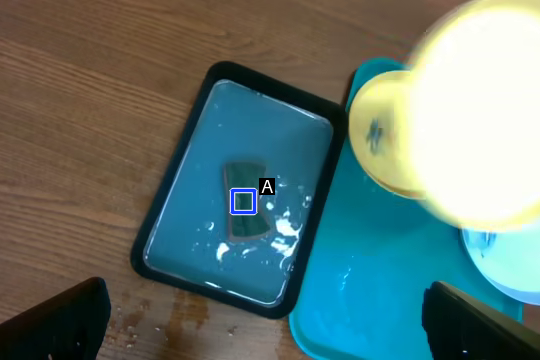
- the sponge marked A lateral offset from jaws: left by 2.9 cm
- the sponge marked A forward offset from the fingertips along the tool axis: 27.5 cm
